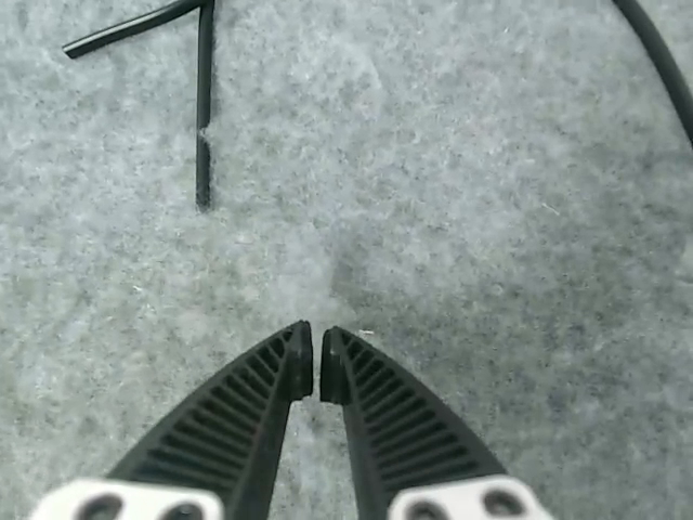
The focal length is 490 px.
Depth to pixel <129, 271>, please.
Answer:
Around 15.6 centimetres
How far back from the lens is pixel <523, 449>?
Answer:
Around 13.7 centimetres
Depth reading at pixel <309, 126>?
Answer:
Around 16.2 centimetres
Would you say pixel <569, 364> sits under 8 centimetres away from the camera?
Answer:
No
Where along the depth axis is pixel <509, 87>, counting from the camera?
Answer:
Around 16.0 centimetres
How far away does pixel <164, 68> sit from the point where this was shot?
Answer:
Around 16.9 centimetres
